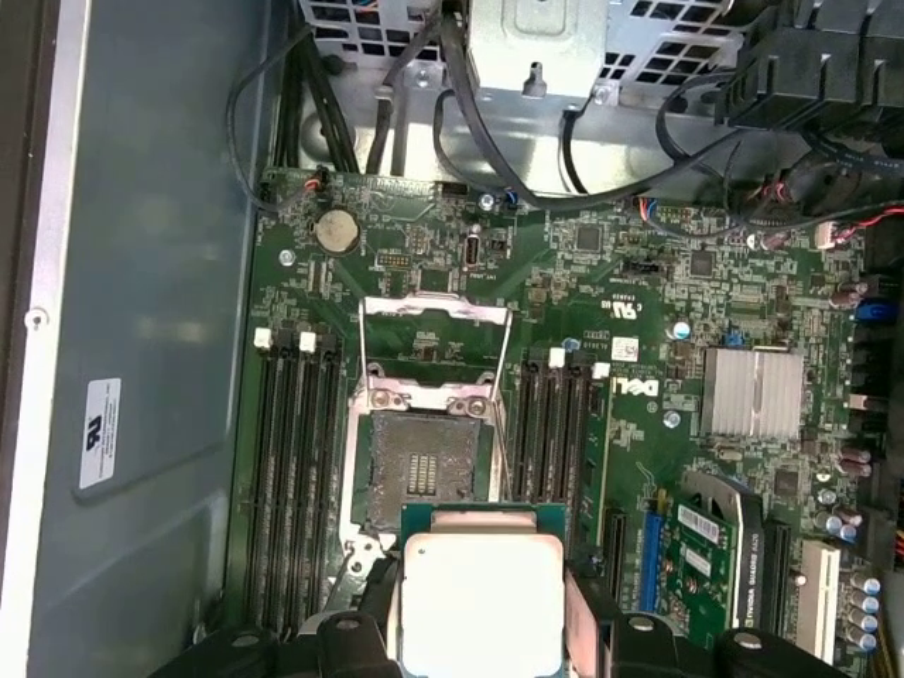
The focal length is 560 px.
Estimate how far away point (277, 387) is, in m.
0.268
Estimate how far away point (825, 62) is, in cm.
20.6
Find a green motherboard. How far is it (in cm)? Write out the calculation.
Position in the image: (572, 324)
Edges: (241, 398), (838, 443)
Span in the image = sqrt((838 - 241)^2 + (443 - 398)^2) = 599 px
True span: about 29.9 cm
Distance from the camera = focal length * true span / span in the image = 560 * 29.9 / 599 = 28.0 cm
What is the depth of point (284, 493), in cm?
26.8
